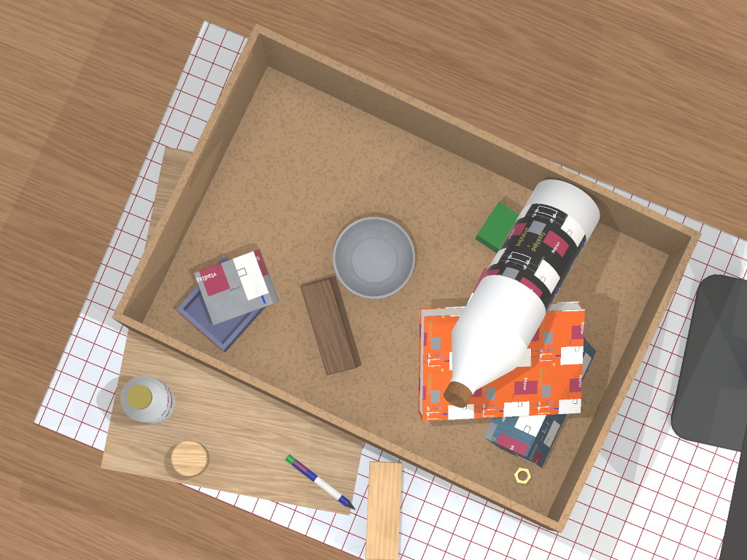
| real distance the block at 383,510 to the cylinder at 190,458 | 0.25 meters |
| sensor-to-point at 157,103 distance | 3.64 meters |
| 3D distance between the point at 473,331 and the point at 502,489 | 0.35 meters |
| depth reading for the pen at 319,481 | 2.97 meters |
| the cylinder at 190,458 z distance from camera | 2.93 meters |
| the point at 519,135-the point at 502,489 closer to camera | The point at 502,489 |
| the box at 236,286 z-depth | 2.94 meters |
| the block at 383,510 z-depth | 2.93 meters |
